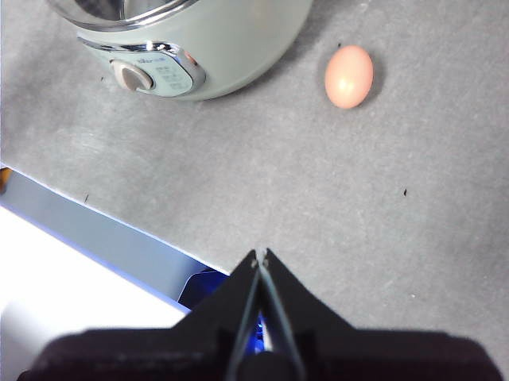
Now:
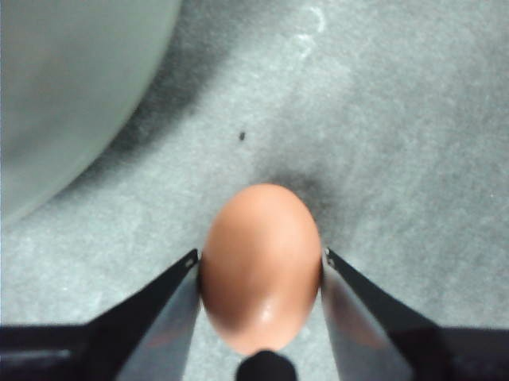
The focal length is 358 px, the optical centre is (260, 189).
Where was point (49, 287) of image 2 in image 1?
[261, 115]
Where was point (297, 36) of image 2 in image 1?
[360, 4]
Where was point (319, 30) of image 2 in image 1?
[369, 1]
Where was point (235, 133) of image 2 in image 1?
[336, 44]
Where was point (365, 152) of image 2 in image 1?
[393, 40]
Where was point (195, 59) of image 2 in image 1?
[318, 21]
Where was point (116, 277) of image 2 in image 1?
[289, 106]
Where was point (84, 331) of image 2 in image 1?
on the gripper
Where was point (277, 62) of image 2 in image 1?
[352, 15]
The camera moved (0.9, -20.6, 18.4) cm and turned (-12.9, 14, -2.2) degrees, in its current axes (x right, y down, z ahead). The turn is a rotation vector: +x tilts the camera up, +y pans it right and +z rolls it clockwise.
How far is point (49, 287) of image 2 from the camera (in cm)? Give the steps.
Match in image 1: (261, 115)
Lens distortion: small
Without the rotation = (261, 115) rotated by (12.9, -14, 2.2) degrees = (173, 19)
Disparity in y = 19 - 287 = -268 px
Pixels from centre = 19 - 189 = -170 px
Depth = (focal length * move down - pixels from centre * move ahead) / disparity = (358 * (-20.6) - (-170) * 18.4) / (-268) = (-7374.8 - (-3128)) / (-268) = -4246.8 / (-268) = 15.8 cm
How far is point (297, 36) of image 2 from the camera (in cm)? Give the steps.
Match in image 1: (360, 4)
Lens distortion: small
Without the rotation = (360, 4) rotated by (12.9, -14, 2.2) degrees = (287, -99)
Disparity in y = -99 - 36 = -135 px
Pixels from centre = -99 - 189 = -288 px
Depth = (focal length * move down - pixels from centre * move ahead) / disparity = (358 * (-20.6) - (-288) * 18.4) / (-135) = (-7374.8 - (-5299.2)) / (-135) = -2075.6 / (-135) = 15.4 cm
